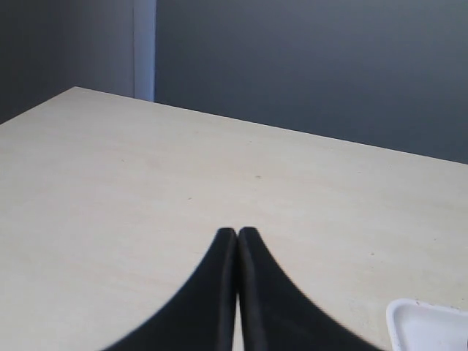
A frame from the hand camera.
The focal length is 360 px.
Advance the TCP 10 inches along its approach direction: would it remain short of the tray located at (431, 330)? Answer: No.
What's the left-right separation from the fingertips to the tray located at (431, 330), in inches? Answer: Right 7.2 inches.
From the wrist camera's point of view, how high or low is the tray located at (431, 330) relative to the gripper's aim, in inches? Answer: Down 7.7 inches.
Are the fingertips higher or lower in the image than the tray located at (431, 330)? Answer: Higher.
